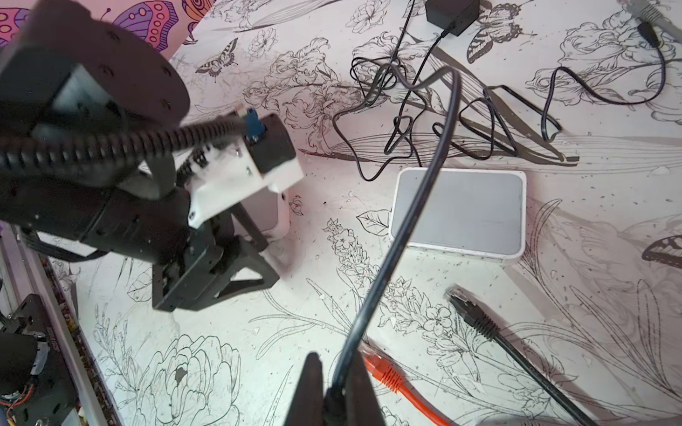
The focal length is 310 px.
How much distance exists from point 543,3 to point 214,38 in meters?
0.498

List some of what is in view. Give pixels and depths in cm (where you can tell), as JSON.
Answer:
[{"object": "orange cable plug", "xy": [380, 368]}, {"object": "black network plug", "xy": [465, 305], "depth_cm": 24.9}, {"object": "small black plug", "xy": [334, 412]}]

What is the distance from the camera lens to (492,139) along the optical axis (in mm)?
299

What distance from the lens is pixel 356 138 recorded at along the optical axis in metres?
0.355

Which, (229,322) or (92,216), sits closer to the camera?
(92,216)

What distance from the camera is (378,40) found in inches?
15.63

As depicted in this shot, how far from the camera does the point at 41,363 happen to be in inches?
15.08

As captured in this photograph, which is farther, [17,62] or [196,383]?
[196,383]

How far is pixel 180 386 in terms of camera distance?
32.4cm

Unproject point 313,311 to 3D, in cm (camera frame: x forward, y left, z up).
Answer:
(30.2, 2.7, -8.6)

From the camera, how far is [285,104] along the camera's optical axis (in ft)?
1.366

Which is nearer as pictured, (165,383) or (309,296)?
(309,296)

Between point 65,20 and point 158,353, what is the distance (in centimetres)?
32.0

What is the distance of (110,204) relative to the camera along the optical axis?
0.187 m

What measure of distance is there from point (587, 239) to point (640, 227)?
0.113 feet

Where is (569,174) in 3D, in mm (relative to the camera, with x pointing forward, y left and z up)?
(266, -189, 31)

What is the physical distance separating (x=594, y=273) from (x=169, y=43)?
0.764 metres

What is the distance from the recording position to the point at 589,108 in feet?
0.916
